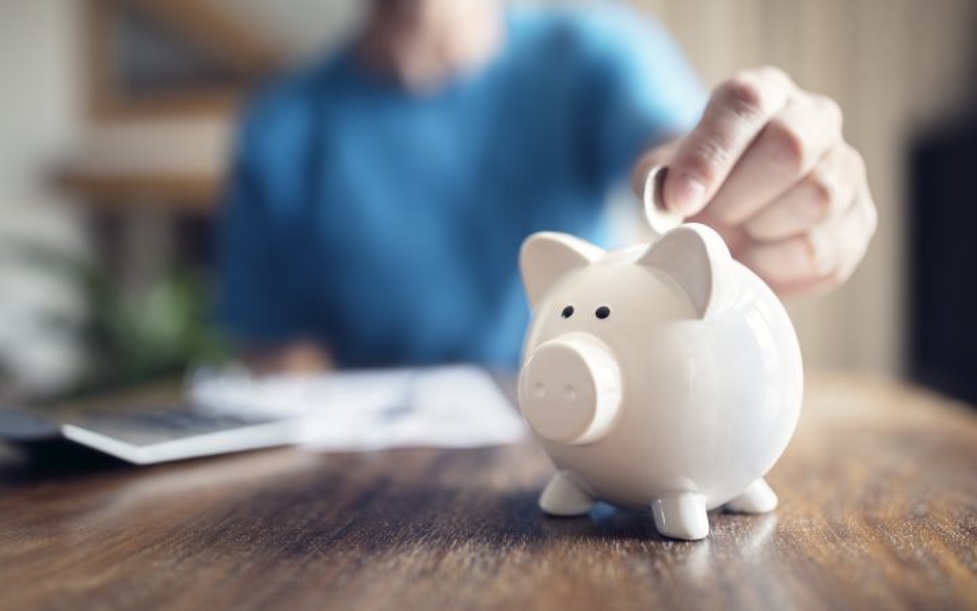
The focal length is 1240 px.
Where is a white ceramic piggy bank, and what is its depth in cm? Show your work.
Pixel: (657, 378)
Edges: (562, 234), (738, 511)
Size in the image = sqrt((738 - 562)**2 + (511 - 234)**2) = 328 px
Actual size ~ 12.9 cm
Distance = focal length * actual size / size in the image = 1240 * 12.9 / 328 = 48.8 cm
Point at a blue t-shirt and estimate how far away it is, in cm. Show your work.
Pixel: (436, 188)
Edges: (220, 302), (684, 61)
Size in the image = sqrt((684 - 220)**2 + (302 - 61)**2) = 523 px
Actual size ~ 48.4 cm
Distance = focal length * actual size / size in the image = 1240 * 48.4 / 523 = 114.8 cm
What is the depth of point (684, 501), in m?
0.486
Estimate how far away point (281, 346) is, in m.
1.200
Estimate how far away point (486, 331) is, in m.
1.138
